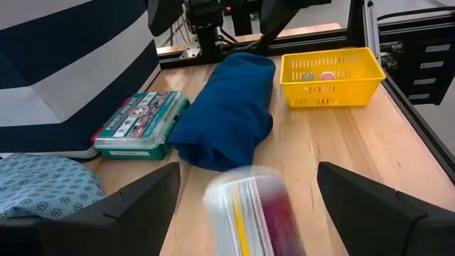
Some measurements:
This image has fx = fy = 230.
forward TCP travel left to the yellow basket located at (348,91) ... 25.7 centimeters
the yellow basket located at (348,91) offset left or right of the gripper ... 17.3 centimeters right
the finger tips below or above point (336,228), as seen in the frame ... above
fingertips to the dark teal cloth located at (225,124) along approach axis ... 19.0 centimeters
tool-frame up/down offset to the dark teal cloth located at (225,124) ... 4.0 centimeters down
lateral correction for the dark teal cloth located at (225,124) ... left
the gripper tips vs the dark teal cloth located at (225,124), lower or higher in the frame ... lower
